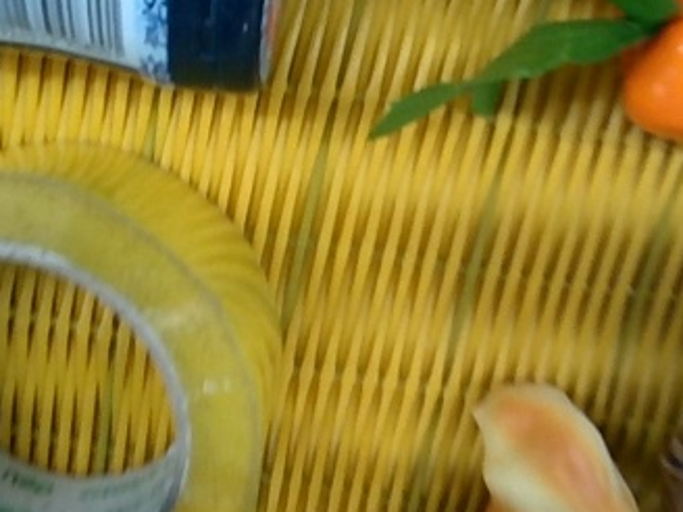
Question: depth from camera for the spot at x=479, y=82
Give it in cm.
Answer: 17.5 centimetres.

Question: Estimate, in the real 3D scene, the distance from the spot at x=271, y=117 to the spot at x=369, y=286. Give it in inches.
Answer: 2.0 inches.

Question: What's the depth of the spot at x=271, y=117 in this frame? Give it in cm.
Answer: 20.1 centimetres.

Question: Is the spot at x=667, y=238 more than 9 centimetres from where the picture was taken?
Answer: Yep.

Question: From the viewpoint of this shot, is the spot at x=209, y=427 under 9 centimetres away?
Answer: Nope.

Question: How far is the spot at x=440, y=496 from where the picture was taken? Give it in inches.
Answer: 8.9 inches.

